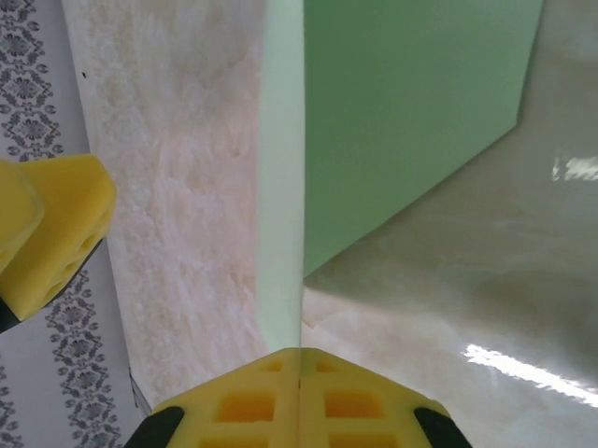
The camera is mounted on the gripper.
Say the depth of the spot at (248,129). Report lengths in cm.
18 centimeters

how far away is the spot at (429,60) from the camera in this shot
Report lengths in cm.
10 centimeters

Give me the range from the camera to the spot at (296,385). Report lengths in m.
0.07 meters

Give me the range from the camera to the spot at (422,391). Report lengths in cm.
12 centimeters

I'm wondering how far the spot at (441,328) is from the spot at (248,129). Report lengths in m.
0.12 meters

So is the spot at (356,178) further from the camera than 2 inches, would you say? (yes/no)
yes

